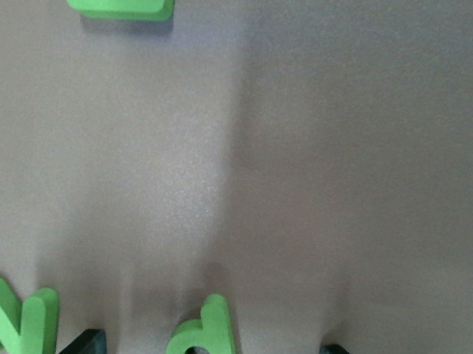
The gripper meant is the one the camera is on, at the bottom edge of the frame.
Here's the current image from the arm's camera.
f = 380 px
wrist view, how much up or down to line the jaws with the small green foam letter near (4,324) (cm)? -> up 2.2
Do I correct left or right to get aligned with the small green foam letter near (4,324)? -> left
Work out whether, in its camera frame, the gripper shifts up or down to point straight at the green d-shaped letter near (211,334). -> up
